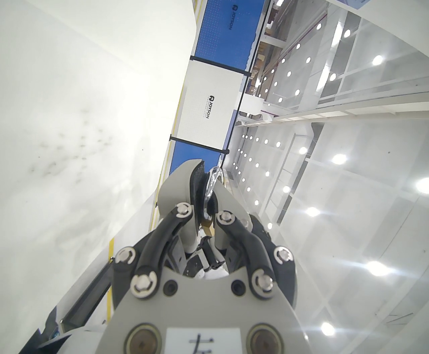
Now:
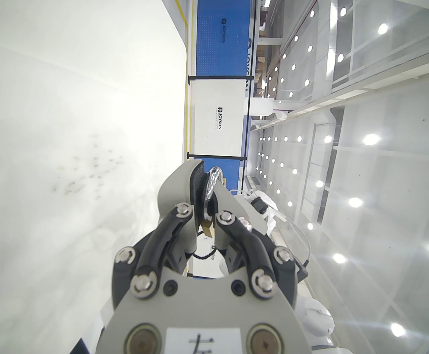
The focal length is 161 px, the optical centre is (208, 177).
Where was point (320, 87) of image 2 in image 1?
[308, 100]
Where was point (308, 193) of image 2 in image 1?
[274, 195]
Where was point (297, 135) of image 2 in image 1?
[277, 141]
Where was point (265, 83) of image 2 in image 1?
[259, 83]
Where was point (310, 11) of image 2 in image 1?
[318, 23]
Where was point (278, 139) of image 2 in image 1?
[259, 140]
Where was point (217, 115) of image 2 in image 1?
[207, 103]
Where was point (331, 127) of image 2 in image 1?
[308, 140]
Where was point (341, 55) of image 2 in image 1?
[334, 74]
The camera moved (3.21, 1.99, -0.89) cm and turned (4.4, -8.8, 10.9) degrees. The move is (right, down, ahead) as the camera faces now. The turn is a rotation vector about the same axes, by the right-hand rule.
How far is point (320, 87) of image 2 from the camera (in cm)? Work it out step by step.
Match in image 1: (308, 100)
Lens distortion: too large to triangulate
Depth by eye ≈ 841.5 cm
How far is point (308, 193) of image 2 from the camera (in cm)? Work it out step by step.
Match in image 1: (274, 195)
Lens distortion: small
Without the rotation = (274, 195) rotated by (-4.4, 8.8, -10.9) degrees = (309, 193)
Shift in x = 309 − 308 = 1 px, too small to triangulate
Depth by eye ≈ 898.0 cm
